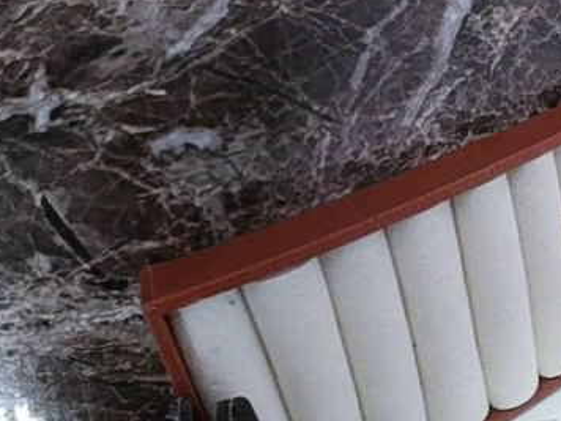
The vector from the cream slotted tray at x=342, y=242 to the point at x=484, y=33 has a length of 6.9 cm.
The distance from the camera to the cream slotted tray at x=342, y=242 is 10.1 cm.
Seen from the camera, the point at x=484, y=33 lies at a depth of 12.7 cm.
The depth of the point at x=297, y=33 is 11.4 cm.
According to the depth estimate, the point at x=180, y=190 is 11.2 cm from the camera.
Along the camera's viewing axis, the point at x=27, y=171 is 10.3 cm out.
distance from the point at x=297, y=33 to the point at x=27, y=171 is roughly 6.5 cm
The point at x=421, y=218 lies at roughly 10.4 cm from the camera.
